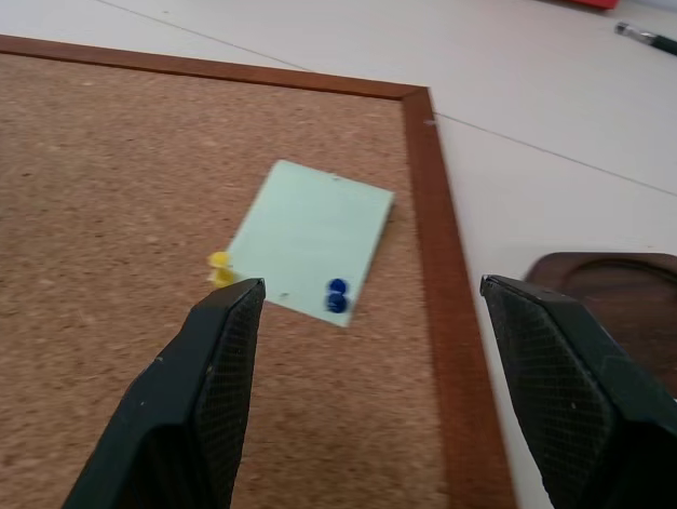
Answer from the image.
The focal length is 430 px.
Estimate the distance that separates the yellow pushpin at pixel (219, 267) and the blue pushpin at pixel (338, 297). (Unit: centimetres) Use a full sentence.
The 3D distance between the yellow pushpin at pixel (219, 267) and the blue pushpin at pixel (338, 297) comes to 4.1 cm.
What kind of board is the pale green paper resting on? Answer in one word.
Corkboard
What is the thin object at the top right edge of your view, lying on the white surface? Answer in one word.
Pen
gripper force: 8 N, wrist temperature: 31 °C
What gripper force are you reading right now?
8 N
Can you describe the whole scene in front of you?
A wood-framed board lies on a white surface, with a pale green piece of paper and two pushpins, one yellow and one blue, on it. To the right is a dark brown wooden object, and a pen and part of something red are near the top right. The two dark fingers of my gripper reach in from the bottom.
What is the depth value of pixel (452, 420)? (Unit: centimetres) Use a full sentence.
The estimated depth of pixel (452, 420) from the camera is 12.3 cm.
